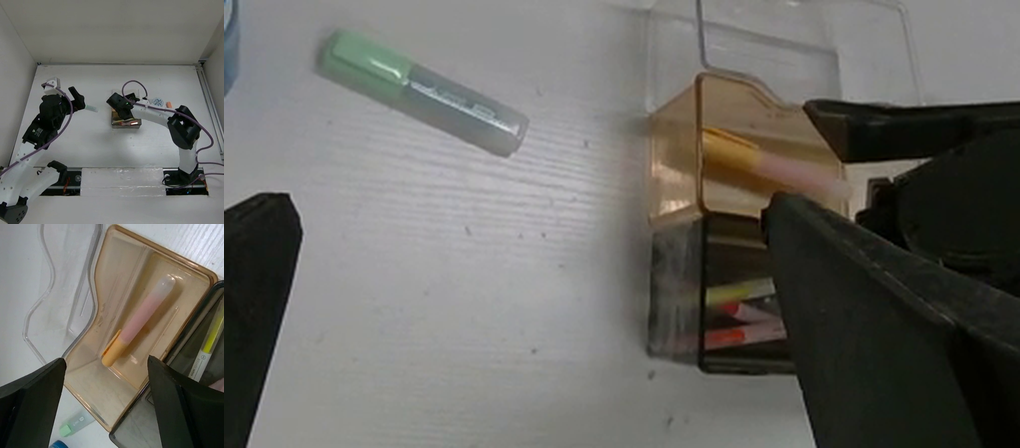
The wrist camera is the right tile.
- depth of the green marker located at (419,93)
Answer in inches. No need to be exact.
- I'd estimate 17 in.
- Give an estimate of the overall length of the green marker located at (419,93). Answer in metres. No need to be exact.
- It's 0.12 m long.
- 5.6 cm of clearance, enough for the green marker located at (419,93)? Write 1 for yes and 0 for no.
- 1
